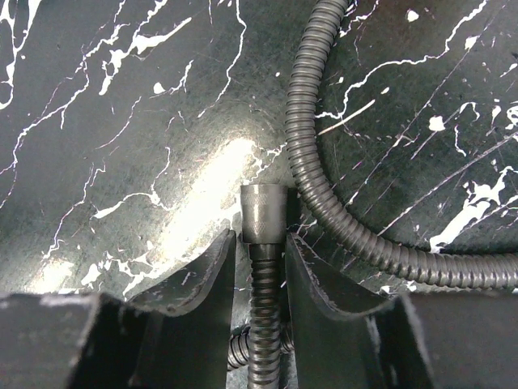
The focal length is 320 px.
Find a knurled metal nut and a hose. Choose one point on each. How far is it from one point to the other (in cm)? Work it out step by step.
Knurled metal nut: at (263, 214), depth ≈ 13.6 cm
Hose: at (264, 324), depth ≈ 14.2 cm
Offset in the image plane ≈ 5.0 cm
Depth offset = 14.2 - 13.6 = 0.6 cm
Straight-line distance = sqrt(offset in the image plane^2 + depth offset^2) = sqrt(5.0^2 + 0.6^2) = 5.0 cm
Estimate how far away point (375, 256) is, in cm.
13.4
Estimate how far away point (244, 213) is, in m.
0.141
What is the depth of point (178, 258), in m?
0.166
